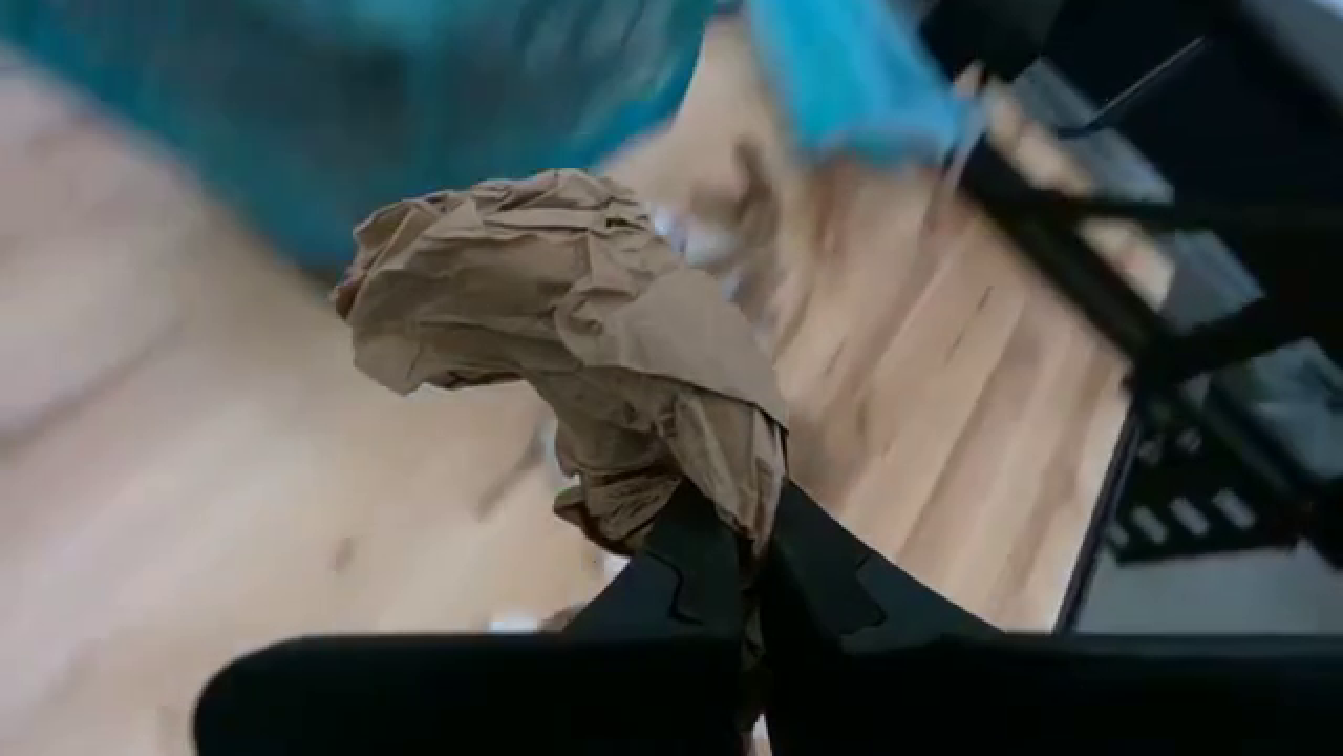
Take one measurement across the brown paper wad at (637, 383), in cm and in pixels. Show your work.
True size ≈ 7.3 cm
Opposite edges: (393, 206), (777, 485)
Size in the image = sqrt((777 - 393)^2 + (485 - 206)^2) = 475 px
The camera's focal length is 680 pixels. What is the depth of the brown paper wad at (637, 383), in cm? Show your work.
Distance from the camera = focal length * true size / size in the image = 680 * 7.3 / 475 = 10.5 cm
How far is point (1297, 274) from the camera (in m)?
0.552
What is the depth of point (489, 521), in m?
0.374
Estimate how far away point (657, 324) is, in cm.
10.0
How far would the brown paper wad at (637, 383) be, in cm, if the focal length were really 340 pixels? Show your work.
Distance from the camera = focal length * true size / size in the image = 340 * 7.3 / 475 = 5.2 cm
